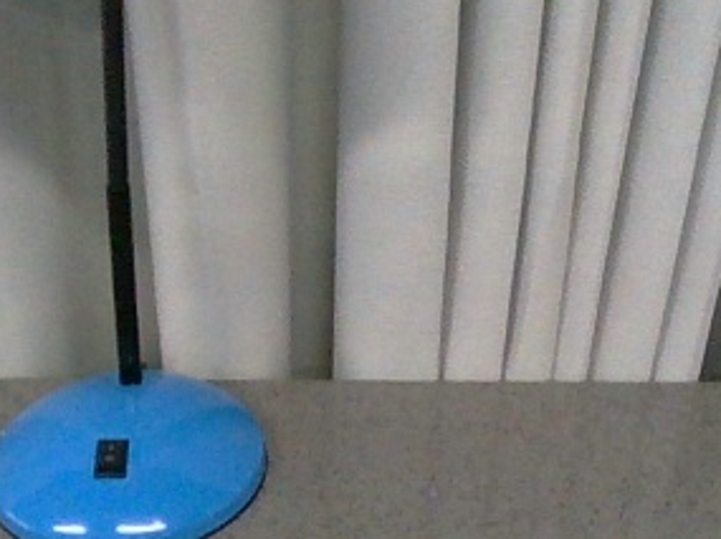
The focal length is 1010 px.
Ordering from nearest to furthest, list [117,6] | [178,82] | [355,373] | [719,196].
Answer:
1. [117,6]
2. [178,82]
3. [719,196]
4. [355,373]

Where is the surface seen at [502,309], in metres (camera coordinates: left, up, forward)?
(-0.078, -0.023, 0.559)

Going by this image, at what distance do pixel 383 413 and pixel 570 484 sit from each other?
11.0 cm

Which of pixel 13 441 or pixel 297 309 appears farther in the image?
pixel 297 309

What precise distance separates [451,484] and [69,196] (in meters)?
0.261

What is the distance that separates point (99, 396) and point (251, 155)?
145 mm

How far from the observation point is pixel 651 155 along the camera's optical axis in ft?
1.699

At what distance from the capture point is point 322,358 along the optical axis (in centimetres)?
60.4

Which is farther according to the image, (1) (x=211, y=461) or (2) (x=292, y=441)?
(2) (x=292, y=441)

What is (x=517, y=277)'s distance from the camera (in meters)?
0.555

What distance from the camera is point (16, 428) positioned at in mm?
501

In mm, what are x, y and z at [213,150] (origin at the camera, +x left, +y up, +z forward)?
(73, 58, 505)

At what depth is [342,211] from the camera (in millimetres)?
543

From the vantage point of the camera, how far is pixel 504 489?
0.492m

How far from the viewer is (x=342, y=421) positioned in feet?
1.773

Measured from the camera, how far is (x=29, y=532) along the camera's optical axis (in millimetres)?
441

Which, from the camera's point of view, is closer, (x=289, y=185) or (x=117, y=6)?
(x=117, y=6)

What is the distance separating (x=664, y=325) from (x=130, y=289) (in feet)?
0.975

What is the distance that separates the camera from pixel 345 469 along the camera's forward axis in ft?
1.652

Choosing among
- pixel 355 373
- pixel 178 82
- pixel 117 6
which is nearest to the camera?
pixel 117 6

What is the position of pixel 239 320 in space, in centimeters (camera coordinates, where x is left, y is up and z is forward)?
(6.8, -2.9, 56.1)

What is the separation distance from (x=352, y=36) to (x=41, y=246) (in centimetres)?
20.9

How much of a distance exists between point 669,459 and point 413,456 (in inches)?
5.23
